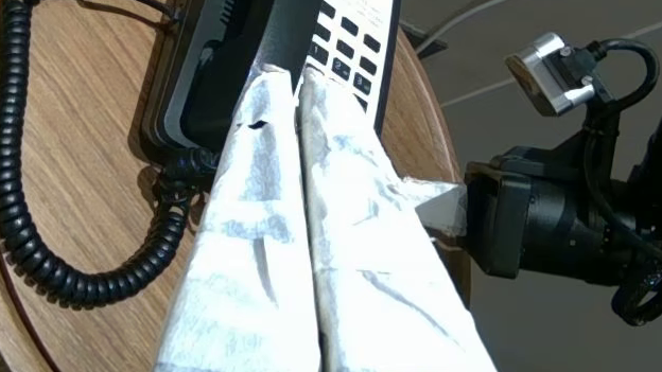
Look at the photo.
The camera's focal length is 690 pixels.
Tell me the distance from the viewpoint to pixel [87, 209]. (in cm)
About 33.8 cm.
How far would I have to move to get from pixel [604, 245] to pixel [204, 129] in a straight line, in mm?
216 mm or so.
